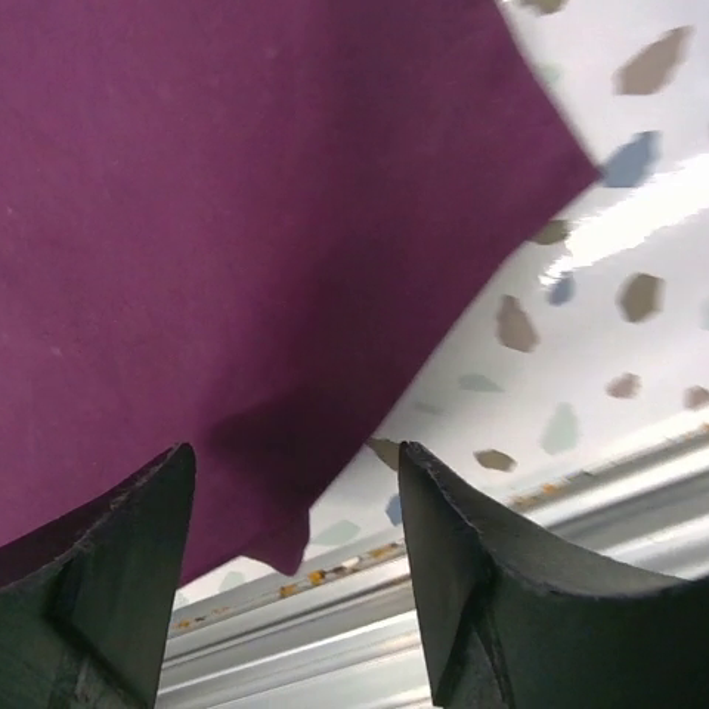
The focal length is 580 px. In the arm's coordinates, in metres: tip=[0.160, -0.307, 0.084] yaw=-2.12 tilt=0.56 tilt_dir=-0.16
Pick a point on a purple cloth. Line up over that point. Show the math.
Purple cloth: pixel (146, 225)
Where the gripper would land: (345, 371)
Offset right in the image ≈ -0.065 m
Offset up in the image ≈ 0.052 m
Image right, in the arm's axes = (cos(yaw), sin(yaw)) = (cos(-2.12), sin(-2.12)) = (-0.522, -0.853)
Image up, in the arm's axes = (-sin(yaw), cos(yaw)) = (0.853, -0.522)
Move = offset right × image right + offset up × image up = -0.065 × (-0.522, -0.853) + 0.052 × (0.853, -0.522) = (0.078, 0.028) m
Target = tip + move = (0.160, -0.307) + (0.078, 0.028) = (0.238, -0.279) m
Length of the move = √(0.078² + 0.028²) = 0.083 m
Lined up already (within 0.02 m)? 0.083 ≥ 0.02, so no
